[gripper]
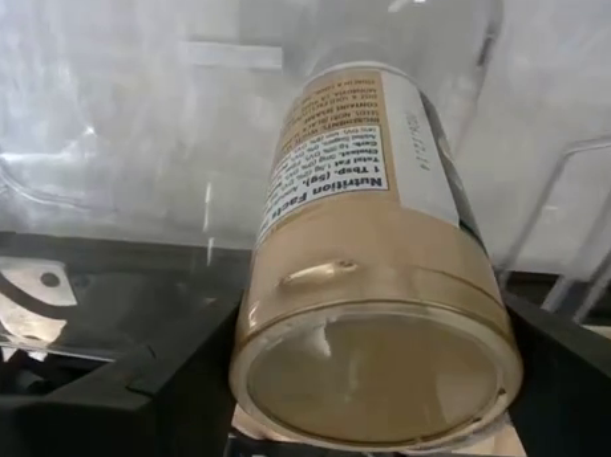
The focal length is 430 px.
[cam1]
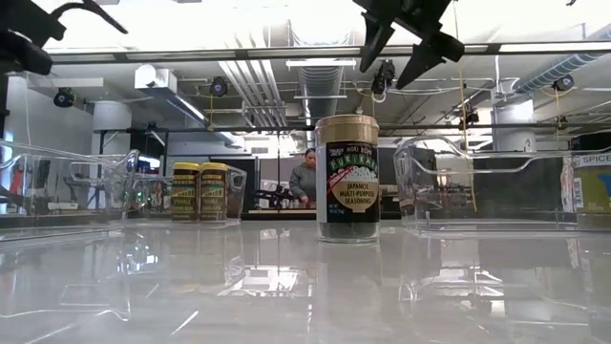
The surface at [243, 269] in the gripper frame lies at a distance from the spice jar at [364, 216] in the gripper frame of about 0.16 metres.
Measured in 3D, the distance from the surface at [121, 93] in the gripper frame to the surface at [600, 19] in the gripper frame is 0.21 metres.
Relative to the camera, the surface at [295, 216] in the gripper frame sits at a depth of 0.10 metres.
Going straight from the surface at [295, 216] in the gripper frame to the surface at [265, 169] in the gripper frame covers 0.13 metres.
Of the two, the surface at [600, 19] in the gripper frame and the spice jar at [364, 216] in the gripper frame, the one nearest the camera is the spice jar at [364, 216] in the gripper frame.
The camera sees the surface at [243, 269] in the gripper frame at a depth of 0.24 metres.
